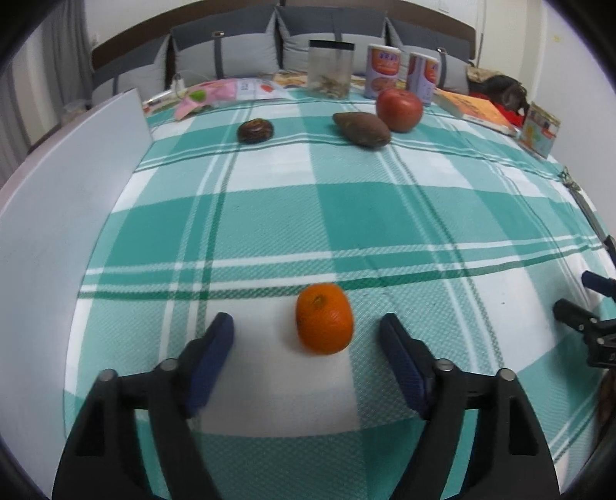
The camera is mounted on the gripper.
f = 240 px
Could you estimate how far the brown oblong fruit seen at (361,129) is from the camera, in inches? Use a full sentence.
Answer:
The brown oblong fruit seen at (361,129) appears at a camera distance of 8.7 inches.
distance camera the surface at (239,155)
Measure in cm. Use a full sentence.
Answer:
From the viewpoint of this photo, the surface at (239,155) is 23.0 centimeters away.
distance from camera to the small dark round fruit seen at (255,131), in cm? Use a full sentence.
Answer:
Seen from the camera, the small dark round fruit seen at (255,131) lies at a depth of 23.9 centimeters.
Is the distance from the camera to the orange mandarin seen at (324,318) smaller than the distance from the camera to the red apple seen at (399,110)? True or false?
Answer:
true
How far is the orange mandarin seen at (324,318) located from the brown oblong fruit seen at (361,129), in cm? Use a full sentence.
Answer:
The real-world distance between the orange mandarin seen at (324,318) and the brown oblong fruit seen at (361,129) is approximately 20.9 centimeters.
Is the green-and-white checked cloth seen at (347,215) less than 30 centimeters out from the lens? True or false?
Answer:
true
